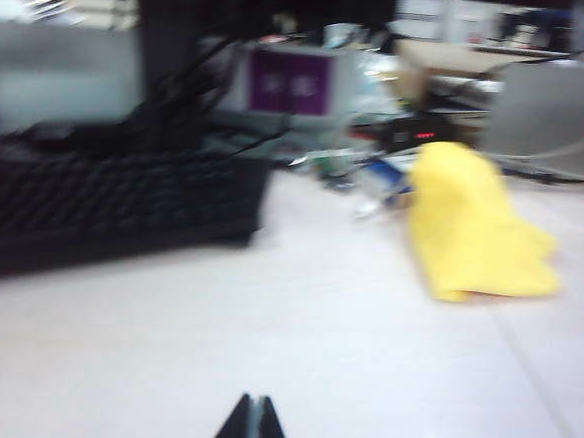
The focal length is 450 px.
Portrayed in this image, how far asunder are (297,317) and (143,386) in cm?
13.5

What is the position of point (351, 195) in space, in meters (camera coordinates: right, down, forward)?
(0.079, -0.032, 0.593)

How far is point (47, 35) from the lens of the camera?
579mm

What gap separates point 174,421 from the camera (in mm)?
302

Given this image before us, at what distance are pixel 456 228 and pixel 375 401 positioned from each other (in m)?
0.19

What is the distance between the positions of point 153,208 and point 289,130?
25.6 cm

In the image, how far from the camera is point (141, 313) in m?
0.38

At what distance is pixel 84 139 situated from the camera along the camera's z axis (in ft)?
1.90

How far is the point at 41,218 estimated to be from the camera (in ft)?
1.37

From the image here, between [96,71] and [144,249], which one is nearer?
[144,249]

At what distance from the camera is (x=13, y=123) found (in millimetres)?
629

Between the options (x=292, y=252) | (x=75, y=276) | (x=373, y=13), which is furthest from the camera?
(x=373, y=13)

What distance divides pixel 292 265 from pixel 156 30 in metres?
0.29

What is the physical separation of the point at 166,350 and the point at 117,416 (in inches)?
2.37

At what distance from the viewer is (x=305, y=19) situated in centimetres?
66.6

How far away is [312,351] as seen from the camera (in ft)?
1.19

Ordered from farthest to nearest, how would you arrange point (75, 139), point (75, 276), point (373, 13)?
1. point (373, 13)
2. point (75, 139)
3. point (75, 276)

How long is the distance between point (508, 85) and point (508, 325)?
0.37 metres

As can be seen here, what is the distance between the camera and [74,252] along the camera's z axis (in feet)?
1.34

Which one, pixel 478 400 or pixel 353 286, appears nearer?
pixel 478 400

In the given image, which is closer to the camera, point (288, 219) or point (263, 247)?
point (263, 247)

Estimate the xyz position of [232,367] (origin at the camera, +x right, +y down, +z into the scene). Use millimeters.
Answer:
(-45, 112, 342)

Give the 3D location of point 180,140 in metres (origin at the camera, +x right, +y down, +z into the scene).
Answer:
(-0.137, -0.097, 0.558)
